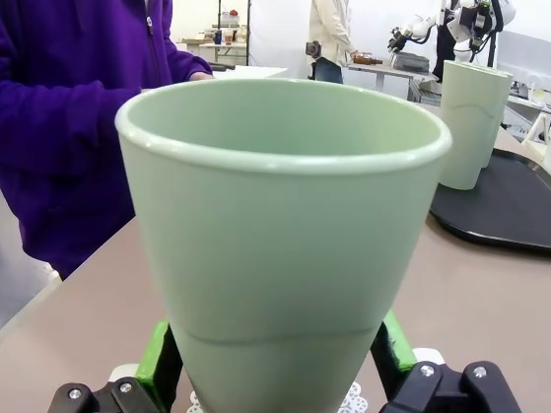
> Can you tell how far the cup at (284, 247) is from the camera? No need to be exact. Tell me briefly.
Somewhere near 6 cm.
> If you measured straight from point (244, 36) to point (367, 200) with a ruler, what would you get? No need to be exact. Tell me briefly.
Around 436 cm, point to point.
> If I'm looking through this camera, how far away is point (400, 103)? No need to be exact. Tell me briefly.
Estimated at 10 cm.
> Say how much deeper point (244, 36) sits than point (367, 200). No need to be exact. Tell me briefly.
Around 385 cm deeper.
